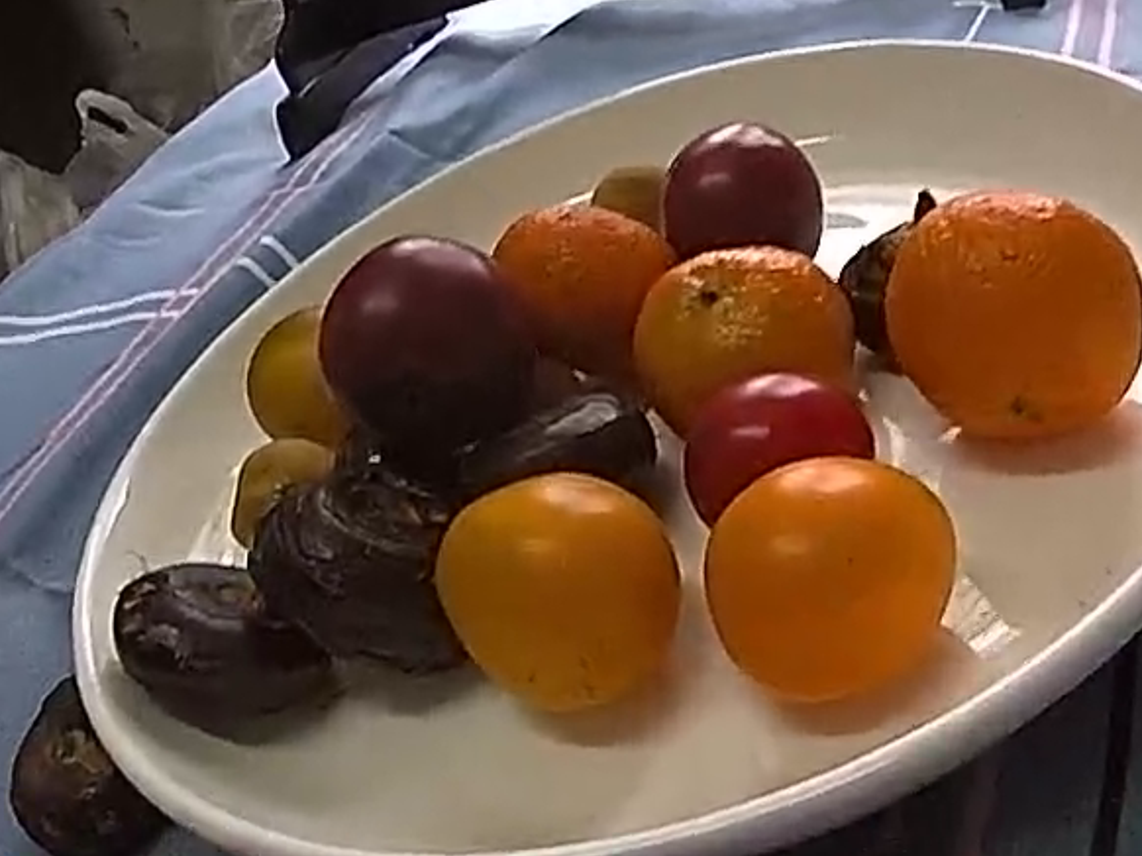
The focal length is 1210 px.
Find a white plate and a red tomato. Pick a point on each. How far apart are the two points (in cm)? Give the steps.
White plate: at (422, 788), depth ≈ 20.4 cm
Red tomato: at (760, 425), depth ≈ 19.5 cm
Gap in the image plane ≈ 8.3 cm
Depth gap = 20.4 - 19.5 = 0.9 cm
Total distance = √(gap in the image plane² + depth gap²) = √(8.3² + 0.9²) = 8.3 cm
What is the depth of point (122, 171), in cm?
129.5
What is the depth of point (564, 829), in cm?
18.4
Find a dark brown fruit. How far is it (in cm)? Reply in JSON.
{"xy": [73, 796], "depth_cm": 22.6}
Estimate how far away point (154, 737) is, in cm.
20.7
